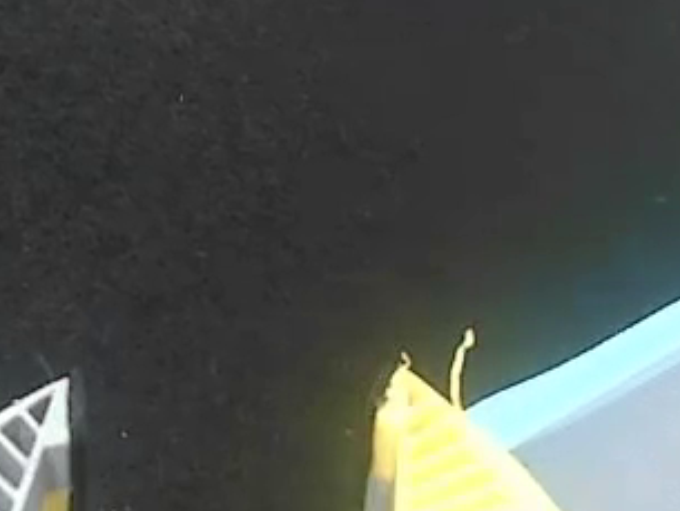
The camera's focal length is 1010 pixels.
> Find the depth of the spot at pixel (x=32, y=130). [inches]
9.9
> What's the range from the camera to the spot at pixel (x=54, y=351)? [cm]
22.0
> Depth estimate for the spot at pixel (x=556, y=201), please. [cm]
31.7
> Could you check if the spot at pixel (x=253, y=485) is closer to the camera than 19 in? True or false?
True.
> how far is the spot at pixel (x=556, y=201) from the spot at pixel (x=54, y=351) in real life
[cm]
16.4
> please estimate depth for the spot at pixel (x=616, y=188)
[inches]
13.0
